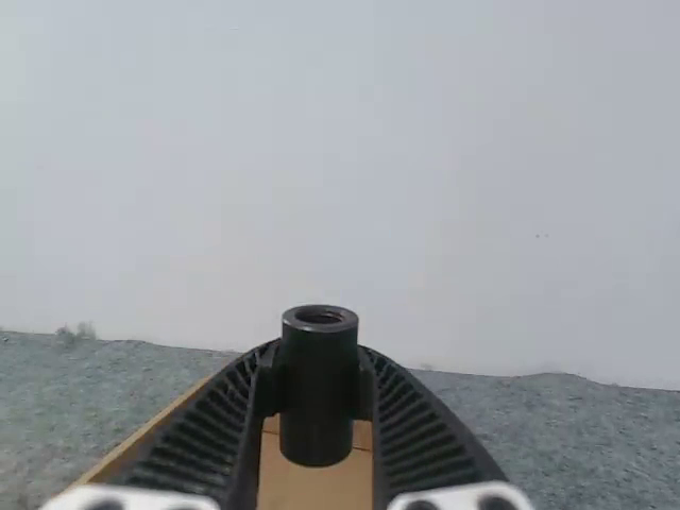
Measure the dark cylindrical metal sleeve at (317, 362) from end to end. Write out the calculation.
Actual size ≈ 3.9 cm
Edges: (317, 305), (317, 465)
Size in pixels = 465 - 305 = 160 px
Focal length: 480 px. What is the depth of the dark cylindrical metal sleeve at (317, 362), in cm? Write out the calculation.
Depth = focal length · actual size / size in pixels = 480 · 3.9 / 160 = 11.7 cm
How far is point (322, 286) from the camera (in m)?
0.489
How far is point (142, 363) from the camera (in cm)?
48.3
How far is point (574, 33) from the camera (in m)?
0.389
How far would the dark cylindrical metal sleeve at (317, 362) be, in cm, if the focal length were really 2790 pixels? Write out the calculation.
Depth = focal length · actual size / size in pixels = 2790 · 3.9 / 160 = 68.0 cm
